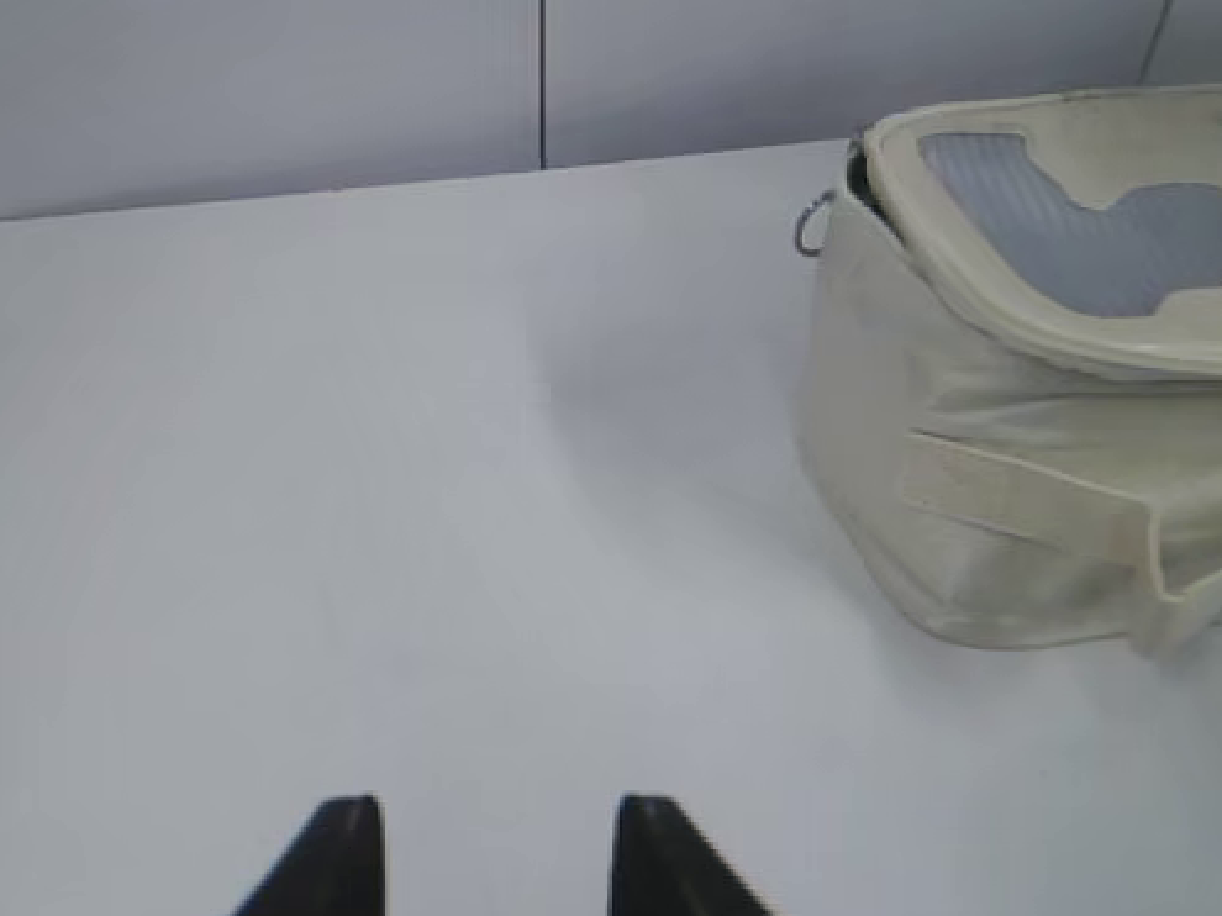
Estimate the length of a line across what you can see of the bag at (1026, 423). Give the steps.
Physical size ~ 20.3 cm
Edges: (1026, 99), (1026, 648)
Size in pixels = 648 - 99 = 549 px
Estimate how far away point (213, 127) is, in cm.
70.3
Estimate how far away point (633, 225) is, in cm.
68.4
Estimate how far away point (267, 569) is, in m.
0.510
